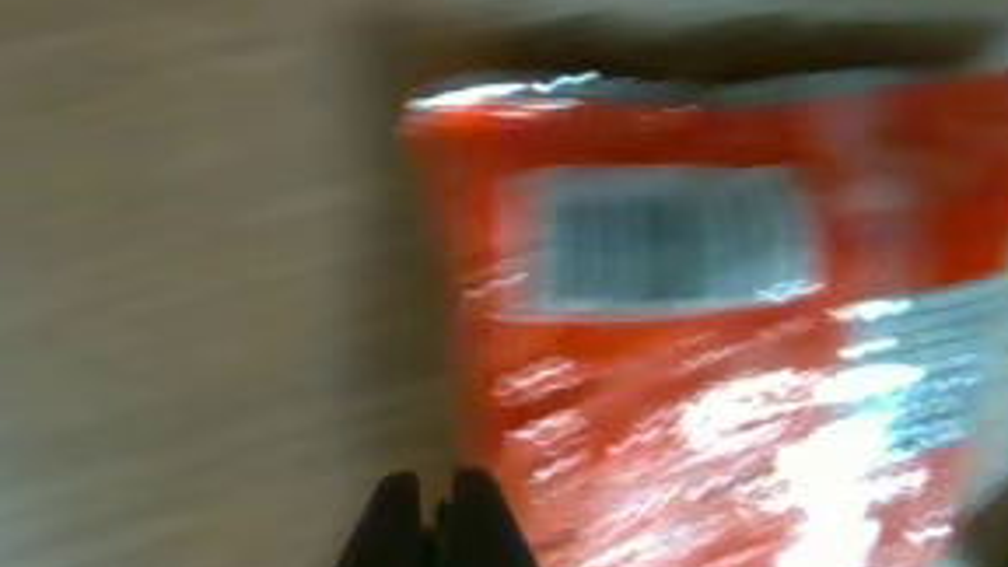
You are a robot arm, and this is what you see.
### How wide is the barcode label at 666,236 from the gripper's point of view (centimetres)? Leave out the unit.
2.1

### What's the biggest dimension of the barcode label at 666,236 (centimetres)? Leave out the unit.
4.2

### Please report the distance between the lens and the barcode label at 666,236. I need it in centimetres. Leave out the unit.
16.6

